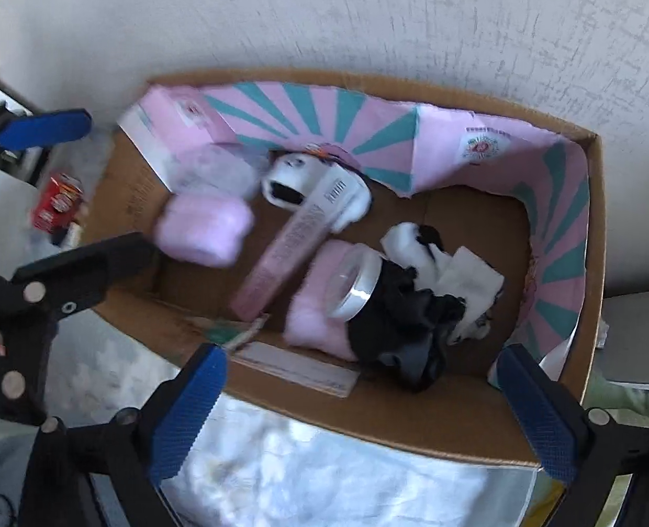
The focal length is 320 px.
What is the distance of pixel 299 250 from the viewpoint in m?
0.231

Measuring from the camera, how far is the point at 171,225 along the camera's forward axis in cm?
23.9

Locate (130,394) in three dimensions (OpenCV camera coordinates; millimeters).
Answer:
(-212, 141, 281)

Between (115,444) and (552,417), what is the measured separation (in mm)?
110

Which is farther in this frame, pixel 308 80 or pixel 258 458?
pixel 258 458

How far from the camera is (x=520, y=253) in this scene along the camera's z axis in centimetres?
20.8

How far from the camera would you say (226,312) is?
0.846 ft

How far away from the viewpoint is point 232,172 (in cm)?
25.2

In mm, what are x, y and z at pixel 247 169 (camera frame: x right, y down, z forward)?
(-65, -77, 254)

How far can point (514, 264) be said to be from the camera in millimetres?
208

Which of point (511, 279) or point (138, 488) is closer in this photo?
point (138, 488)

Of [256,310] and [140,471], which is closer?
[140,471]

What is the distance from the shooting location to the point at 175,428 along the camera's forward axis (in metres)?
0.072

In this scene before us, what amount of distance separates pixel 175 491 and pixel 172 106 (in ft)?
1.214

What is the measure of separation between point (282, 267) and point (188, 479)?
0.810 feet

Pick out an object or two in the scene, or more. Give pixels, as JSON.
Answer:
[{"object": "red packet", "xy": [57, 203]}, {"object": "clear tape roll", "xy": [356, 284]}, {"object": "cardboard box", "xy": [413, 438]}]

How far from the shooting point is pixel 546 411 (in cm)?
6.6

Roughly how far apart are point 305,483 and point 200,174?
0.282 meters
